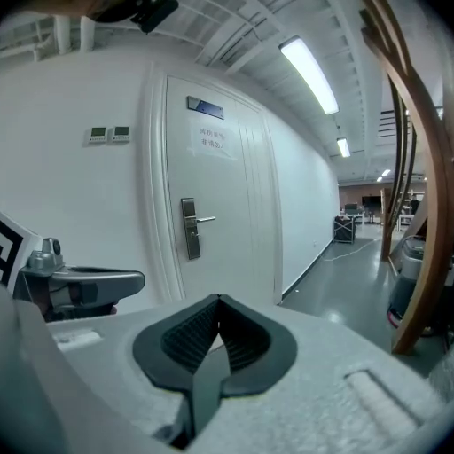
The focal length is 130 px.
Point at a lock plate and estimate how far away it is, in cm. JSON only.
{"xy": [191, 229], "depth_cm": 69.2}
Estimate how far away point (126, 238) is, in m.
0.514
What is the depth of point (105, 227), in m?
0.460
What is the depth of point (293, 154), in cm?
138.6
